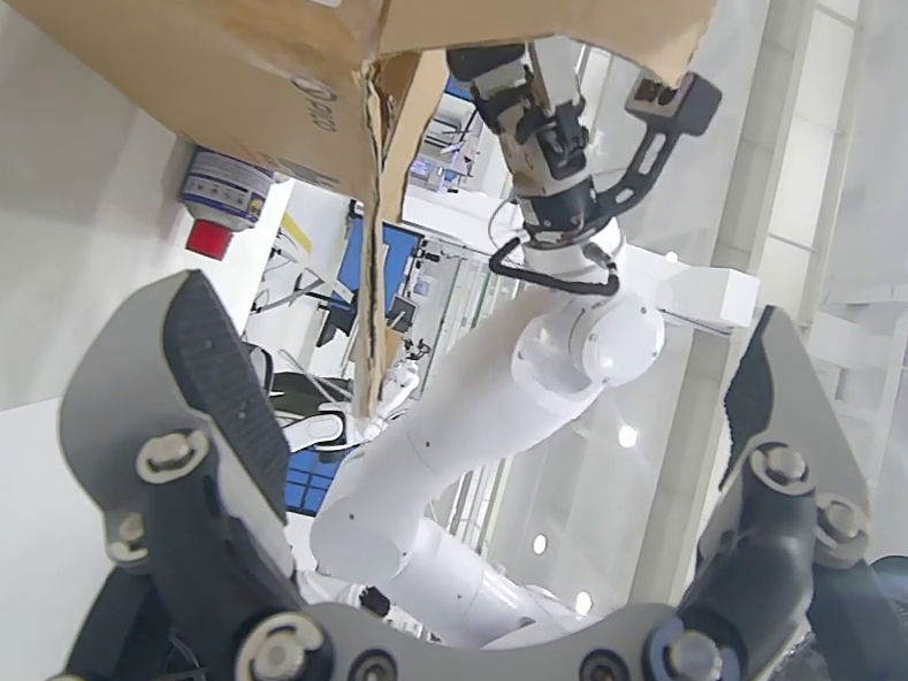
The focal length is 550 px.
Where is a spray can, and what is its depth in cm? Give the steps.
Location: (226, 191)
Opposite edges: (180, 191), (257, 221)
Size in the image = √((257 − 180)² + (221 − 191)²) = 83 px
Actual size ≈ 6.6 cm
Distance from the camera = focal length × actual size ÷ size in the image = 550 × 6.6 ÷ 83 = 43.7 cm
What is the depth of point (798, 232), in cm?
550.0
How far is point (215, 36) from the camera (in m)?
0.186
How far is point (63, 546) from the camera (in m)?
0.429
